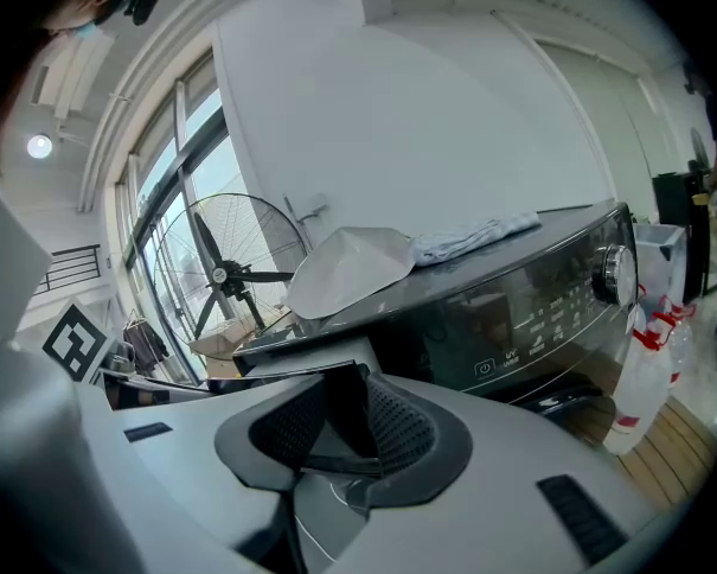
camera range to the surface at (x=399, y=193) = 785 millimeters.
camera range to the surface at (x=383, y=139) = 726 millimeters.
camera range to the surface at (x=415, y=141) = 709 millimeters.
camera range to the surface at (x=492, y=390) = 131 millimeters.
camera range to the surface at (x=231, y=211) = 772 millimeters.
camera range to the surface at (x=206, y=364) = 1054 millimeters.
